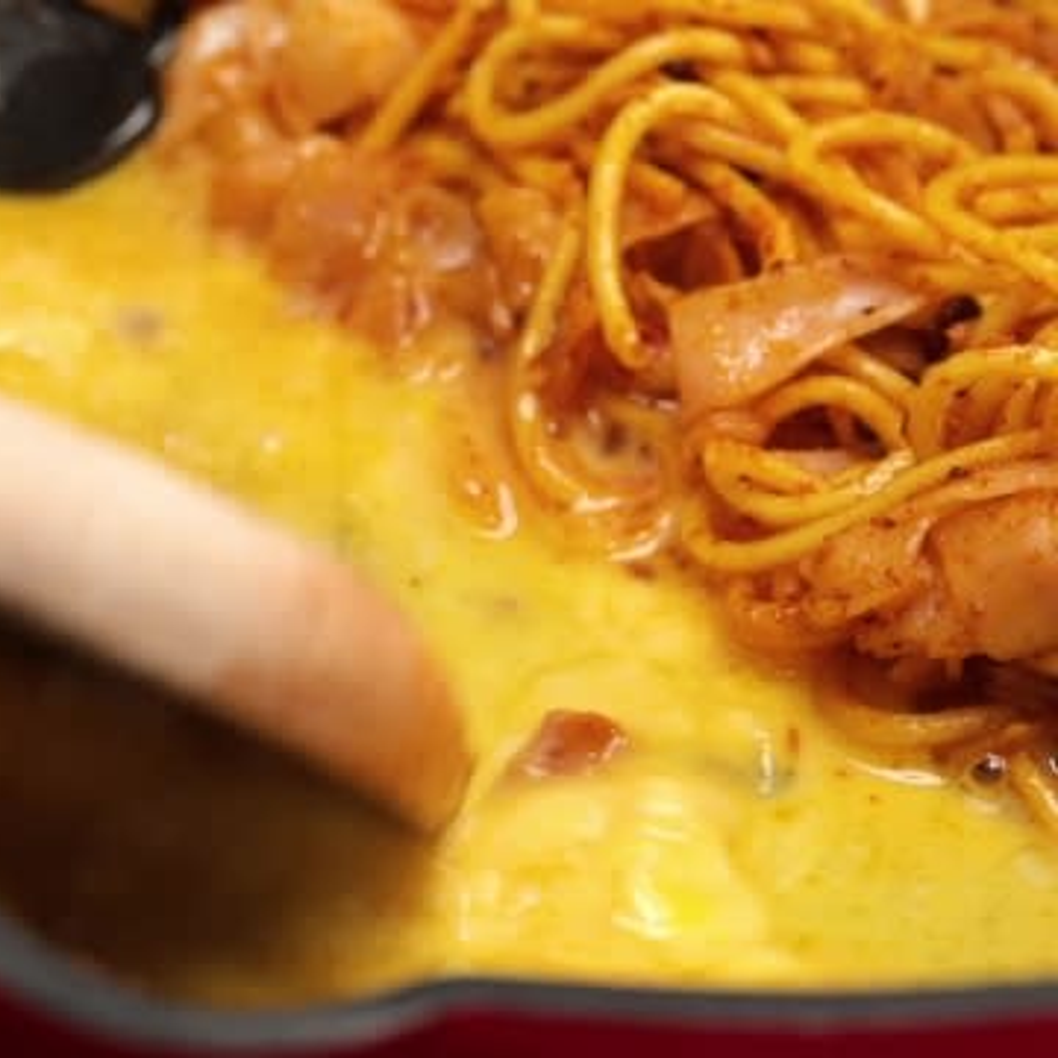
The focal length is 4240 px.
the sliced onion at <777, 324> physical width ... 1.7 centimeters
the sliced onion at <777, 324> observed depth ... 70.8 centimeters
